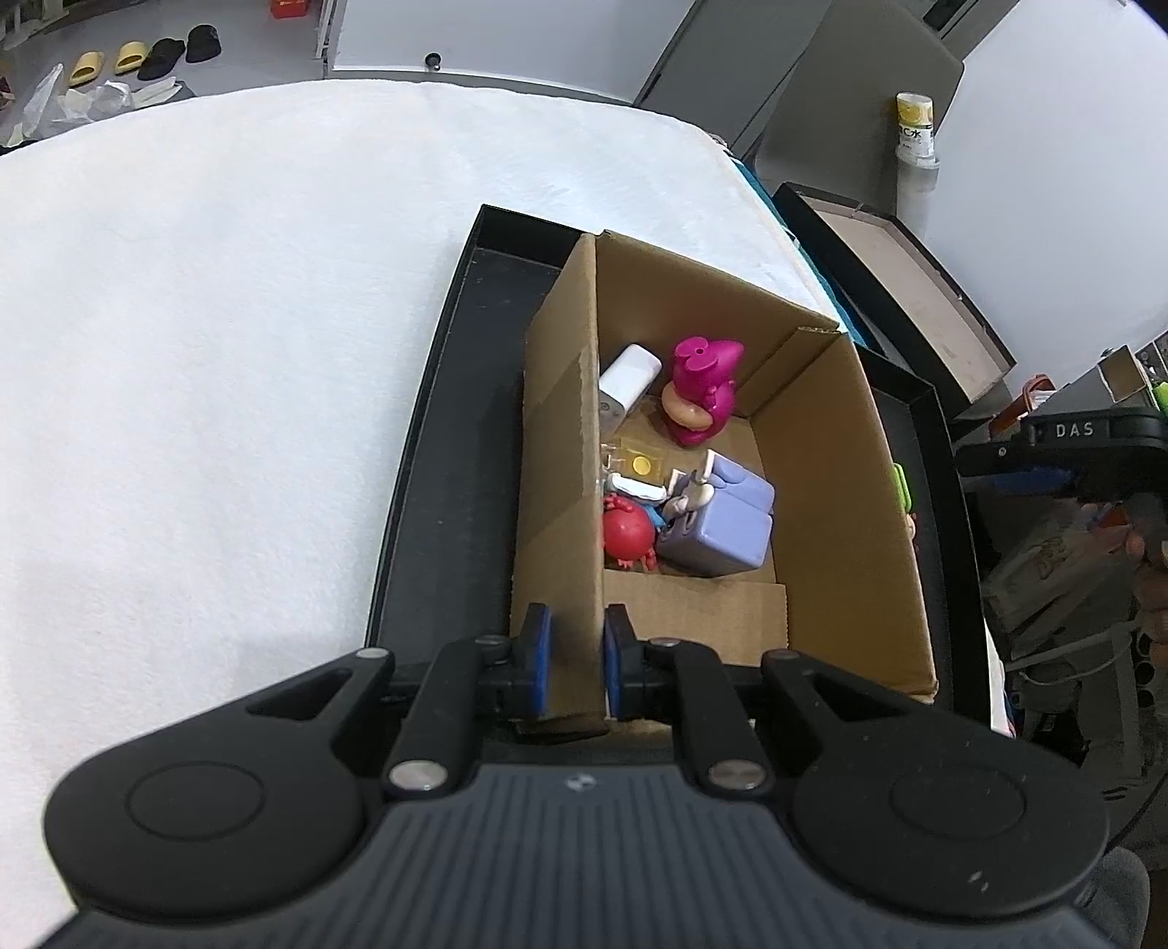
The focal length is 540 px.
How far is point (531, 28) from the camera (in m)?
1.085
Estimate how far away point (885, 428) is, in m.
0.422
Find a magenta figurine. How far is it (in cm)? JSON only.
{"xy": [699, 393], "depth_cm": 27.5}
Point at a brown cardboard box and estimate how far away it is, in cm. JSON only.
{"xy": [837, 588], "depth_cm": 24.3}
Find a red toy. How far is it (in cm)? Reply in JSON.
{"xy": [630, 535], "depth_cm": 24.4}
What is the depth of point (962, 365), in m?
0.626
